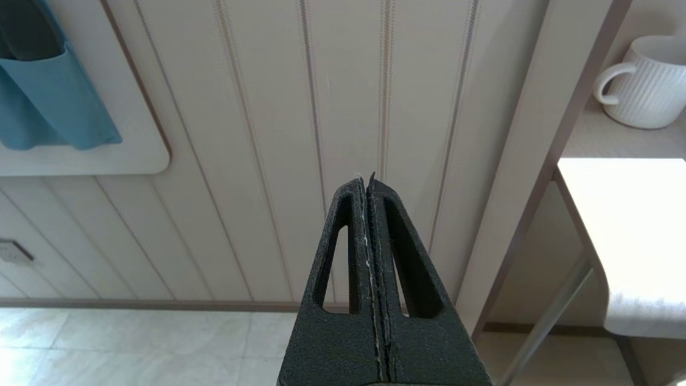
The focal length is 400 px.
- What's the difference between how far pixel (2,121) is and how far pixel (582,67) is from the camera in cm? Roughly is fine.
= 20
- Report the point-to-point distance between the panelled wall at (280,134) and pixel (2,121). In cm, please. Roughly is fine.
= 43
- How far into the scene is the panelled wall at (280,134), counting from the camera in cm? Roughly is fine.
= 68
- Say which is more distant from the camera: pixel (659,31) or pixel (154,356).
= pixel (154,356)
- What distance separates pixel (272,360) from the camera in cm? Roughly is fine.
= 99
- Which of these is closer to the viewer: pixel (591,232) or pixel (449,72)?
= pixel (591,232)
